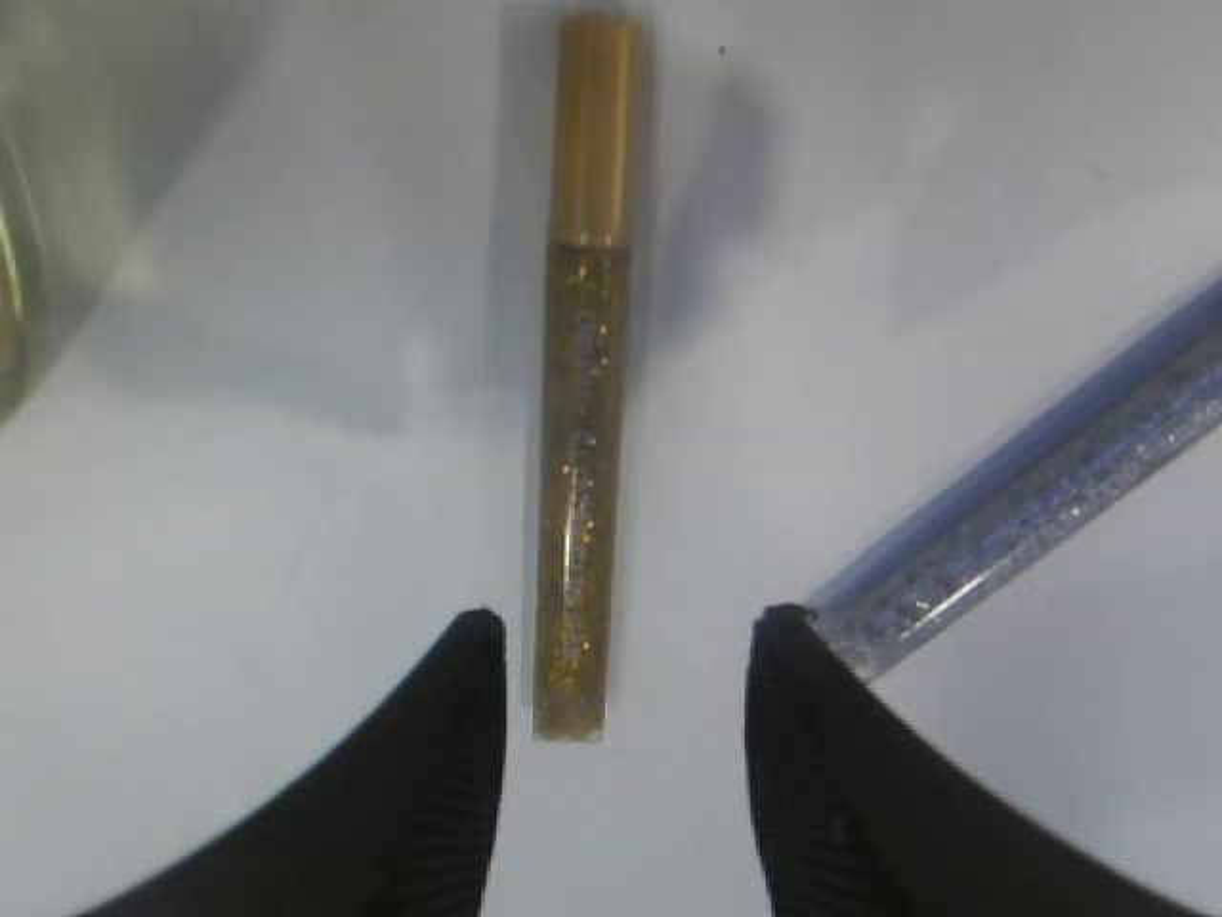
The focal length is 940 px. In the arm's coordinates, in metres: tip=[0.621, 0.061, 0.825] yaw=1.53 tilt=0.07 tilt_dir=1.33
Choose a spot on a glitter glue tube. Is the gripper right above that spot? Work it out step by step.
Glitter glue tube: pixel (600, 46)
Spot straight below the gripper: (609, 513)
Gap right in the image ≈ -0.001 m
Gap up in the image ≈ 0.075 m
Image right, in the arm's axes = (cos(yaw), sin(yaw)) = (cos(1.53), sin(1.53)) = (0.041, 0.999)
Image up, in the arm's axes = (-sin(yaw), cos(yaw)) = (-0.999, 0.041)
Move = gap right × image right + gap up × image up = -0.001 × (0.041, 0.999) + 0.075 × (-0.999, 0.041) = (-0.075, 0.002) m
Goal = tip + move = (0.621, 0.061) + (-0.075, 0.002) = (0.546, 0.063) m
Length of the move = √((-0.075)² + 0.002²) = 0.075 m
Lined up (within 0.02 m)? 0.075 ≥ 0.02, so no
